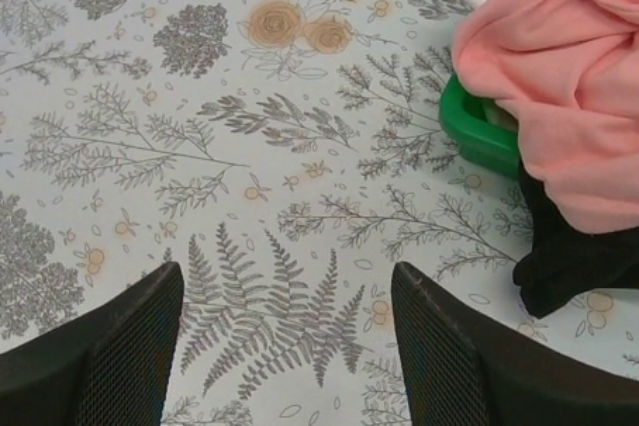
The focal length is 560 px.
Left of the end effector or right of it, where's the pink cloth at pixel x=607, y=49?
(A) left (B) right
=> B
